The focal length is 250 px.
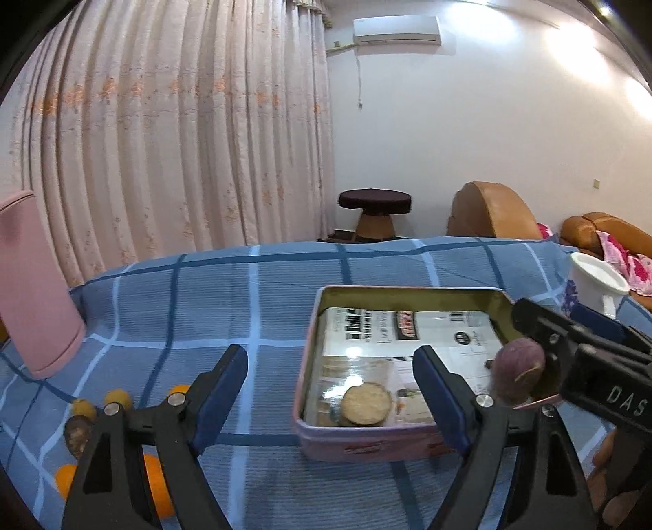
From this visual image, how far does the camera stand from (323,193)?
2266 millimetres

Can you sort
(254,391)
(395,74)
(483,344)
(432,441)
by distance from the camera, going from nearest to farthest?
(432,441) → (254,391) → (483,344) → (395,74)

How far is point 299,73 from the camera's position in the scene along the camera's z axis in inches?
58.65

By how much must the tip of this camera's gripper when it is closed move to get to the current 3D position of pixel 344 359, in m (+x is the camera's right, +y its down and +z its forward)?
(0.014, 0.036, 0.086)

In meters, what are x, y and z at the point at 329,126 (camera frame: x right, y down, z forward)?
(0.012, -1.475, 2.078)

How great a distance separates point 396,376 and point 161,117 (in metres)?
1.25

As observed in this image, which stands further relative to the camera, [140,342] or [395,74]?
[395,74]

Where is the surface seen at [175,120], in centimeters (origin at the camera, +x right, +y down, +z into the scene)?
(-68.0, -71.4, 78.6)

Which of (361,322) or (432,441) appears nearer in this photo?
(432,441)

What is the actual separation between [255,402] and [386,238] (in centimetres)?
200.3

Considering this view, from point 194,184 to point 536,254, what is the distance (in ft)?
4.25

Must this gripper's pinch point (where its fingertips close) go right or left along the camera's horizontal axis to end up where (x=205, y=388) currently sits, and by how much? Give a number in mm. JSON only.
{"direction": "left", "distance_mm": 44}

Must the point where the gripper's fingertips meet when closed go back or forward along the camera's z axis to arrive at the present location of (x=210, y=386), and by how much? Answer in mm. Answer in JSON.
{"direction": "back", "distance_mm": 51}

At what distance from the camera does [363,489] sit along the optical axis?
0.12m

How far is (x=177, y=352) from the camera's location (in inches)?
8.71

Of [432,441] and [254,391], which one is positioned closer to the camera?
[432,441]

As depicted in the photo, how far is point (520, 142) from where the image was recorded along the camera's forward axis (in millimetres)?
1561

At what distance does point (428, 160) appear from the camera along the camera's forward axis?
2054mm

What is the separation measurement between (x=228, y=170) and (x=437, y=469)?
4.458 feet

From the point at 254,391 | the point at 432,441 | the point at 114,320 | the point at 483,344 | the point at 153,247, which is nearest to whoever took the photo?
the point at 432,441

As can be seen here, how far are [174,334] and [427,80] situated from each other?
2602mm

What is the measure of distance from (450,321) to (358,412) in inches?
6.38

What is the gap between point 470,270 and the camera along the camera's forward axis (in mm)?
289

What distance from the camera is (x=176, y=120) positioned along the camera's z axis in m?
0.79

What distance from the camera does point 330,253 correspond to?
0.30 meters

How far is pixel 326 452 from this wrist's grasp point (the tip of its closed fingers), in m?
0.07

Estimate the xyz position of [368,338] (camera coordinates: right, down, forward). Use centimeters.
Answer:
(3.9, 5.6, 23.7)
